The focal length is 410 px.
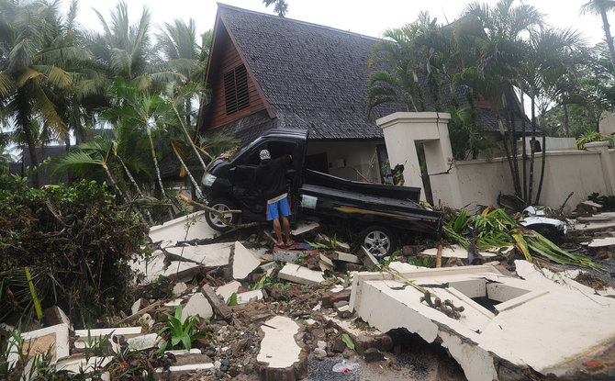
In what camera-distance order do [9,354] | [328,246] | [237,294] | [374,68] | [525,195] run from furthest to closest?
[374,68], [525,195], [328,246], [237,294], [9,354]

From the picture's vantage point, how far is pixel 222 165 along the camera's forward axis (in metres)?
7.67

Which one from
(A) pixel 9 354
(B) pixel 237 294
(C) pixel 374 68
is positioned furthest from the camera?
(C) pixel 374 68

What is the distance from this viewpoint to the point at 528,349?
8.71 feet

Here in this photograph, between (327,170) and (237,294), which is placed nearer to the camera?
(237,294)

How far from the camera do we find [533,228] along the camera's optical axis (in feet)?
25.6

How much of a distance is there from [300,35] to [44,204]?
1269cm

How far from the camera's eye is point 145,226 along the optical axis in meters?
4.93

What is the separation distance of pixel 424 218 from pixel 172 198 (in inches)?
309

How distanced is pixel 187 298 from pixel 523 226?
6.35 meters

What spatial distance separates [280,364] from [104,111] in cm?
925

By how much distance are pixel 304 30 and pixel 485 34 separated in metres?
7.28

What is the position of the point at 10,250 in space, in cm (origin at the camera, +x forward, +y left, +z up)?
(389, 285, -57)

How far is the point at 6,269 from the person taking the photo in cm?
385

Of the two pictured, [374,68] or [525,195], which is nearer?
[525,195]

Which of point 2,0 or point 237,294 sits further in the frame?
point 2,0

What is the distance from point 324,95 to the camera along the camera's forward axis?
42.7ft

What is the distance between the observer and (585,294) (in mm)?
3828

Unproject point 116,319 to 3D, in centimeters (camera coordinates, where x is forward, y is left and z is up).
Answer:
(446, 210, -142)

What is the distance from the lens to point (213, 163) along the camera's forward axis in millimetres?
7969

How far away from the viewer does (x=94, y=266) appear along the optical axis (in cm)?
446

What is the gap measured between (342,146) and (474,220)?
6572 millimetres

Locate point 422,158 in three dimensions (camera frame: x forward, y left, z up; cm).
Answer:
(1055, -300, 84)
